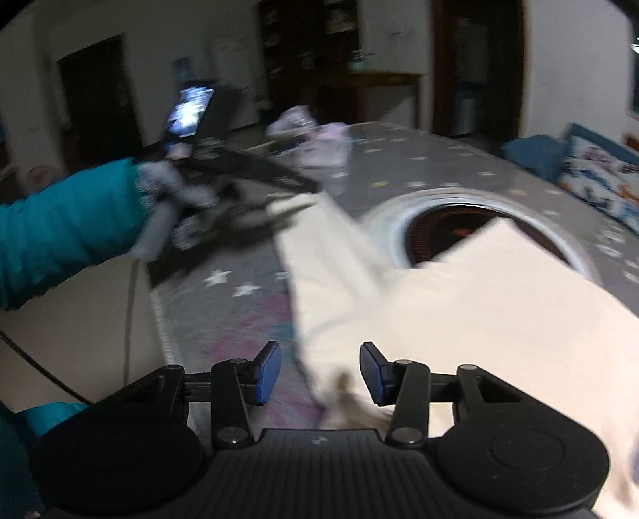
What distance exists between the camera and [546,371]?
6.93 inches

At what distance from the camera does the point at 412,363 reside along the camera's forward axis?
3.57 inches

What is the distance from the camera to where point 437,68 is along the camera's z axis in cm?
185.7

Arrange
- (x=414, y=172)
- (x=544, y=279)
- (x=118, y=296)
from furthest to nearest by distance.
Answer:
(x=118, y=296) → (x=414, y=172) → (x=544, y=279)

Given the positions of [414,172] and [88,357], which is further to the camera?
[88,357]

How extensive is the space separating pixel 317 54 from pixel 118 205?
149.40 inches

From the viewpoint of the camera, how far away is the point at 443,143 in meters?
0.62

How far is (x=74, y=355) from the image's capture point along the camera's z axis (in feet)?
3.46

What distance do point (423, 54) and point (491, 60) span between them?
1.62m

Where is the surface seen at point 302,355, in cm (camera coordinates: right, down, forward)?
(-1.2, 5.9, 21.5)

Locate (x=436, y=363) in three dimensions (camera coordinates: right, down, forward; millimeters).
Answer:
(85, 63, 196)

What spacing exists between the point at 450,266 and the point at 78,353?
5.196ft

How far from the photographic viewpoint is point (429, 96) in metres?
2.08

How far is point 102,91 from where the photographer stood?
8.301 feet

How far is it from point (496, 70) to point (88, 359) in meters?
4.58

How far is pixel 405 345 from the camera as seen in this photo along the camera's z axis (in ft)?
0.69

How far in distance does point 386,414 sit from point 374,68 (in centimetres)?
294.9

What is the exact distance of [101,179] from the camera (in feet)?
0.74

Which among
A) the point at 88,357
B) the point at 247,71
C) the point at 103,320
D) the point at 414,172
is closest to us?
the point at 414,172

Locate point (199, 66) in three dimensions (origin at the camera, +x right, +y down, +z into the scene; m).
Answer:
(-1.698, -2.988, 3.194)

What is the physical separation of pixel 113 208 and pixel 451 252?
351 mm

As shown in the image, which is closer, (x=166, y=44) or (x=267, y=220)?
(x=267, y=220)

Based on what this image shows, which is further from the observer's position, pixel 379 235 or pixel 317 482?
pixel 379 235
